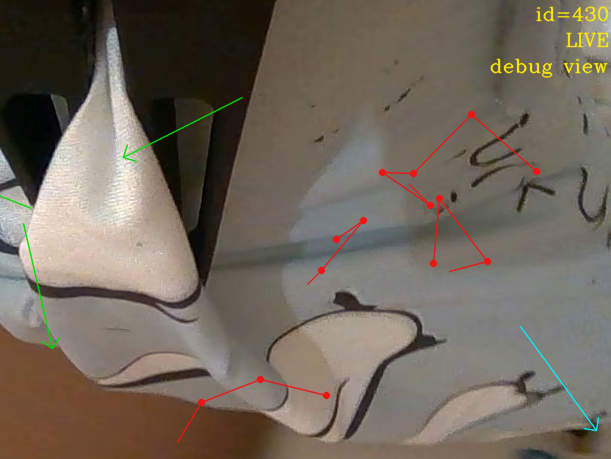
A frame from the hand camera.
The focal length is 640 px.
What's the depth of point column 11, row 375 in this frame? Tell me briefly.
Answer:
Maybe 20.0 in.
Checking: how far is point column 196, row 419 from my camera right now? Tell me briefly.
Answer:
About 21.3 in from the camera.
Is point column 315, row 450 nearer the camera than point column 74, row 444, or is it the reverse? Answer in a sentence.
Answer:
Point column 74, row 444 is closer.
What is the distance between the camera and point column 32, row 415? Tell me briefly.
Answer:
Roughly 19.3 in.
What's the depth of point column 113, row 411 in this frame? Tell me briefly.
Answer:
About 20.5 in.
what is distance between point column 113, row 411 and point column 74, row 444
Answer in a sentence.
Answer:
I get 1.8 in.
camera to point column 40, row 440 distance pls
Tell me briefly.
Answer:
Around 18.8 in.
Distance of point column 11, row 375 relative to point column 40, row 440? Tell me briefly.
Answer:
Around 2.7 in, point to point.
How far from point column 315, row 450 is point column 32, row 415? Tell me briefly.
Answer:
10.3 in or so.
